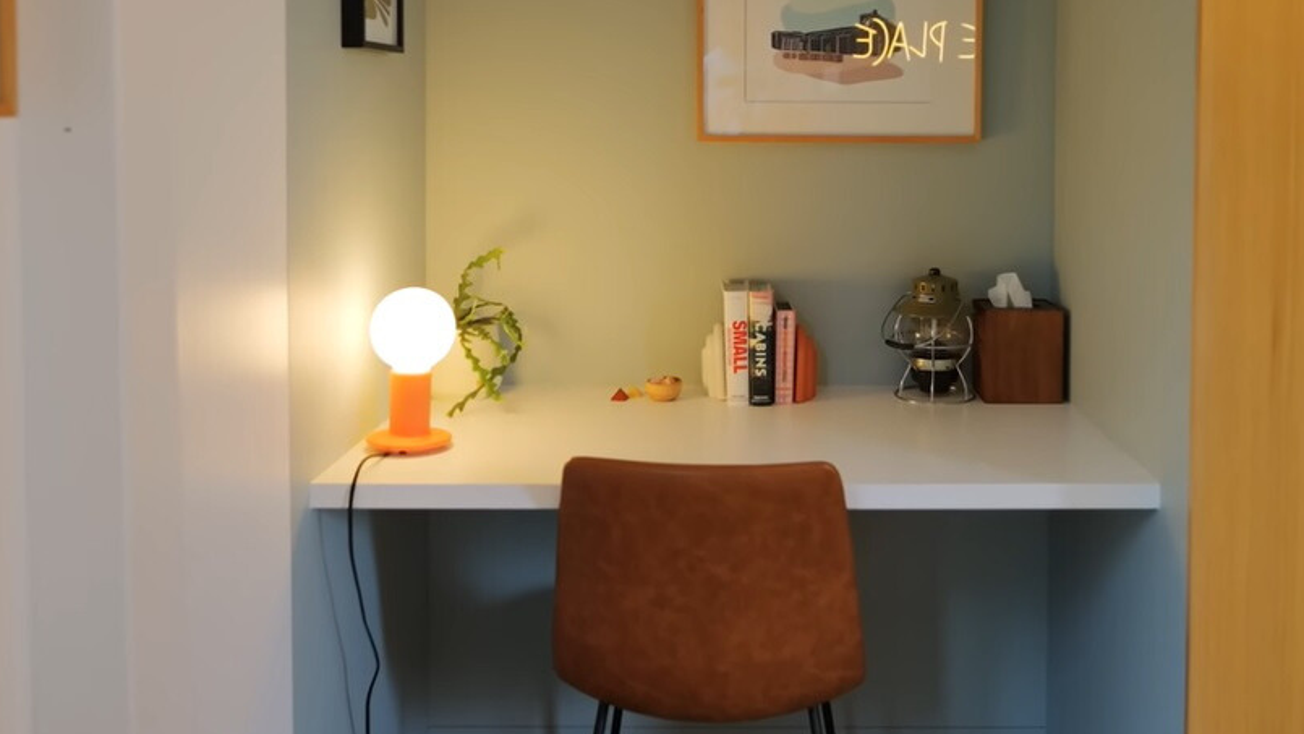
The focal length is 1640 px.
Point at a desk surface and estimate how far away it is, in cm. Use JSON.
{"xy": [755, 438], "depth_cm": 221.1}
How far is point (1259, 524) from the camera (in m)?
1.813
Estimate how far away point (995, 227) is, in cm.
253.8
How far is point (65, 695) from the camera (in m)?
1.406
